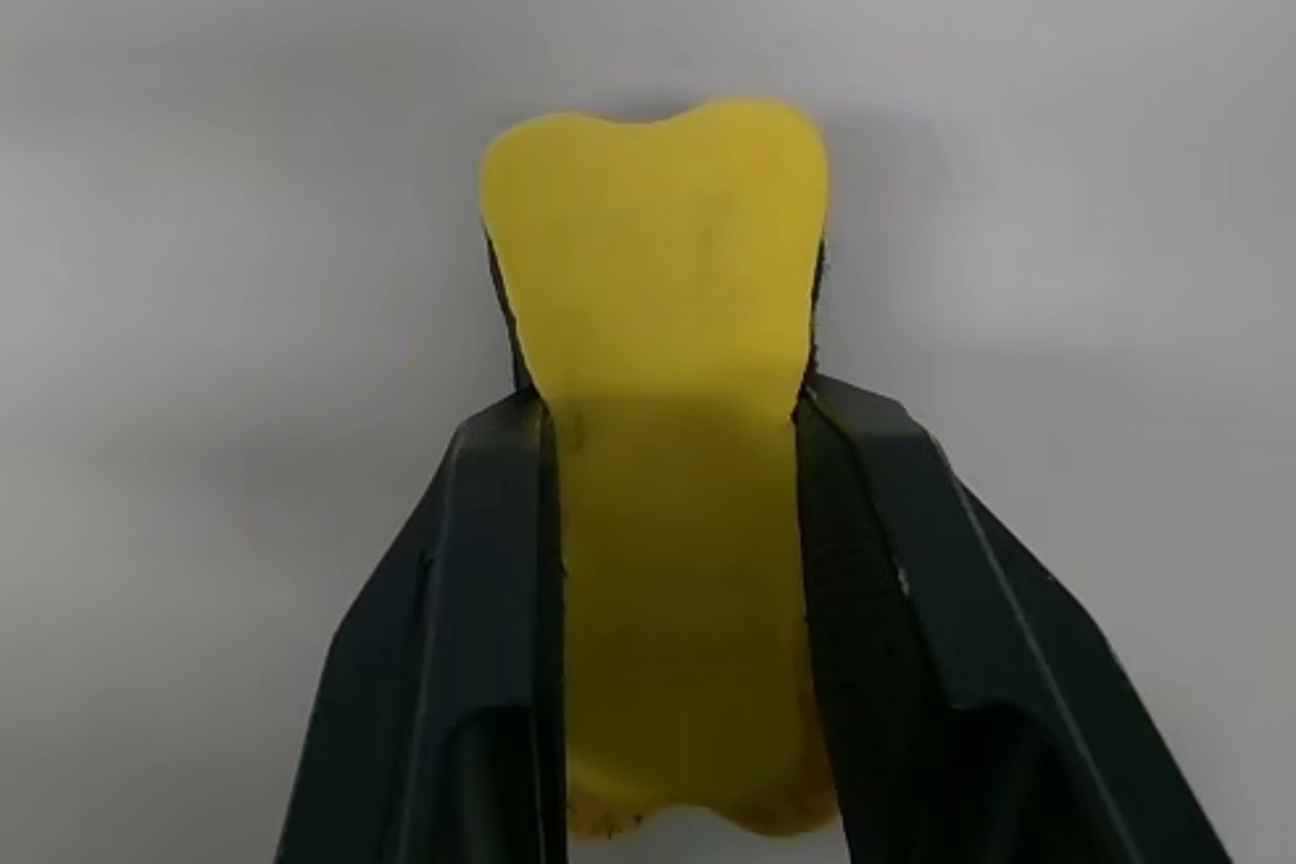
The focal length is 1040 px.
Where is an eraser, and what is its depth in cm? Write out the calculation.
Pixel: (659, 380)
Edges: (653, 123), (663, 811)
Size in the image = sqrt((663 - 653)^2 + (811 - 123)^2) = 688 px
Physical size: about 6.1 cm
Depth = focal length * physical size / size in the image = 1040 * 6.1 / 688 = 9.2 cm
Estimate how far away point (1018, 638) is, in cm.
6.4
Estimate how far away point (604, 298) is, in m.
0.094
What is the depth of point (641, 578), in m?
0.090
